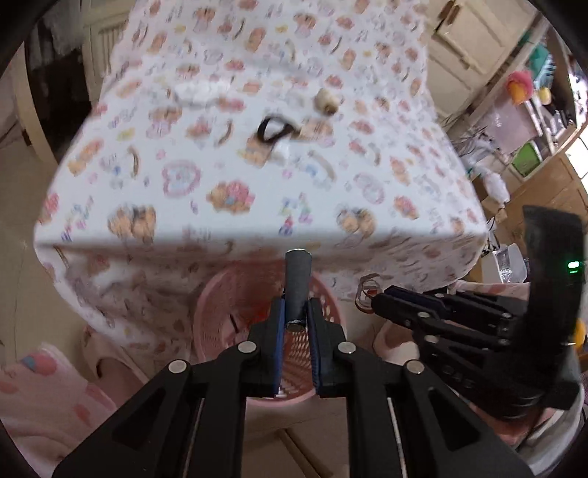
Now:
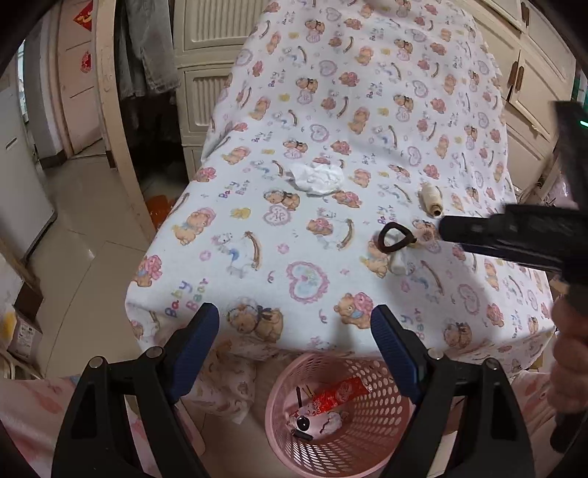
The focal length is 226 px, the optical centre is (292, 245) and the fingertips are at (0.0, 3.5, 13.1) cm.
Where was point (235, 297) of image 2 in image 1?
[115, 206]
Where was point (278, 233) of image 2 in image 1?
[157, 144]
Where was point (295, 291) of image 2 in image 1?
[168, 189]
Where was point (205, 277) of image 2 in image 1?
[92, 196]
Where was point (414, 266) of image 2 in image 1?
[299, 156]
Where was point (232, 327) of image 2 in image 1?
[113, 234]
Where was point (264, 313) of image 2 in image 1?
[139, 214]
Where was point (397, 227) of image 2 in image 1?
[275, 119]
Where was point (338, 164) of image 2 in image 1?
[228, 80]
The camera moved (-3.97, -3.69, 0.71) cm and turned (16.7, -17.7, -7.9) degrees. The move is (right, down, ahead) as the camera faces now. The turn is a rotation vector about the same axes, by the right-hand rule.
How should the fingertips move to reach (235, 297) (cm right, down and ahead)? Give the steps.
In image 1: (115, 206)
Lens distortion: too large to triangulate
Estimated depth ≈ 15.1 cm
Right of the camera ≈ -4.0 cm
Down from the camera ≈ 3.6 cm
From the fingertips = (right, down, depth) - fingertips = (-4.0, 3.6, 15.1) - (0.0, 3.5, 13.1) = (-4.0, 0.1, 2.0) cm
Is that point where the fingertips would close? no
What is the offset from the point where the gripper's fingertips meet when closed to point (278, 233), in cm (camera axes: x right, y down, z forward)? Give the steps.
In image 1: (157, 144)
Lens distortion: too large to triangulate
Estimated depth ≈ 19.6 cm
Right of the camera = (x - centre x) · depth / focal length = (278 - 292) · 19.6 / 226 = -1.2 cm
Down from the camera = (y - centre y) · depth / focal length = (233 - 245) · 19.6 / 226 = -1.0 cm
From the fingertips = (right, down, depth) - fingertips = (-1.2, -1.0, 19.6) - (0.0, 3.5, 13.1) = (-1.2, -4.5, 6.5) cm
Is that point where the fingertips would close? no
